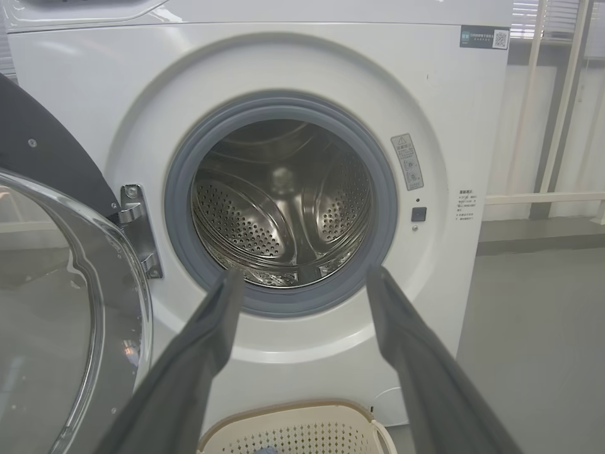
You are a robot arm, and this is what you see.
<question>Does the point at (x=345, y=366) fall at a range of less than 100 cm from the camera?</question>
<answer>Yep.</answer>
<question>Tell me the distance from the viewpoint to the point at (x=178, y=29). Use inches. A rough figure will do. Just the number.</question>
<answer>13</answer>
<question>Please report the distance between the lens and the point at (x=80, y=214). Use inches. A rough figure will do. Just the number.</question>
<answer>11</answer>
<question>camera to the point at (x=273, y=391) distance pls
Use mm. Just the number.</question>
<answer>546</answer>
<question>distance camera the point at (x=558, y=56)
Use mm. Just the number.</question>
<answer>1203</answer>
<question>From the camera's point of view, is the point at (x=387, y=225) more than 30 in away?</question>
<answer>Nope.</answer>
